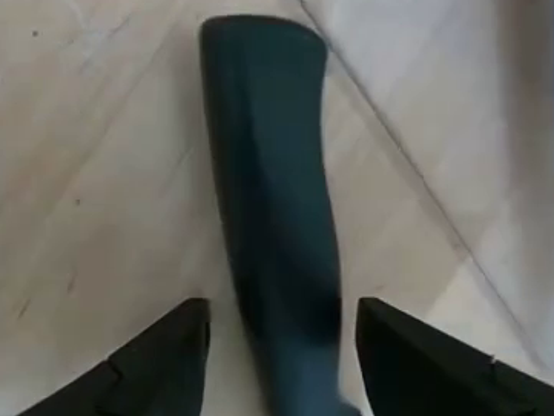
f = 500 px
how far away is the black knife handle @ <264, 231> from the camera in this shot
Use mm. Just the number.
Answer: 98
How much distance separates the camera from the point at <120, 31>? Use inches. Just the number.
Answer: 3.4
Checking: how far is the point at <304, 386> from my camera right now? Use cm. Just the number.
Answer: 11.0
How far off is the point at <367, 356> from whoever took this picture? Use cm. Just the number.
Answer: 9.9
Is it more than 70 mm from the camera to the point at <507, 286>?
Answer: yes
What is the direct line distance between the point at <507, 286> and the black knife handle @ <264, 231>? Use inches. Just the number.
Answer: 3.3
